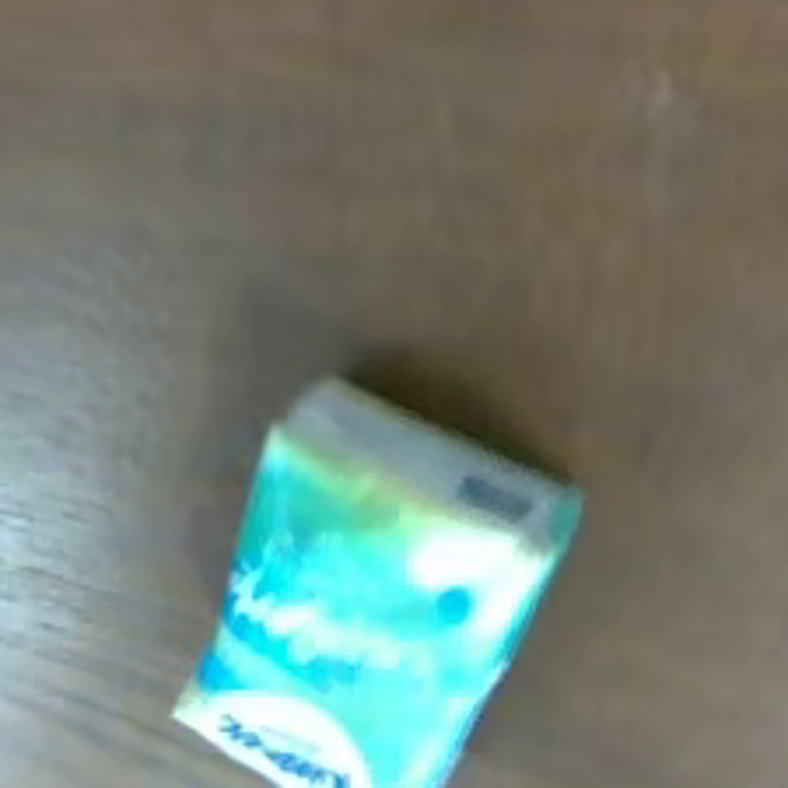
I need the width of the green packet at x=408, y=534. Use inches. 1.9 inches
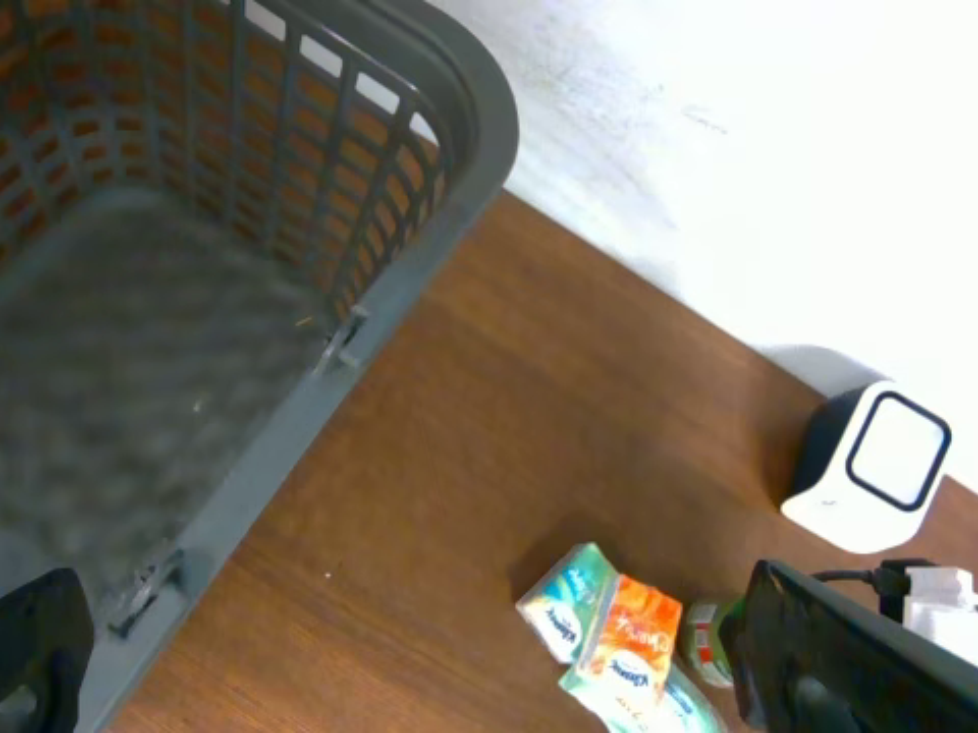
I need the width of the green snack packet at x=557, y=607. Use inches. 1.7 inches
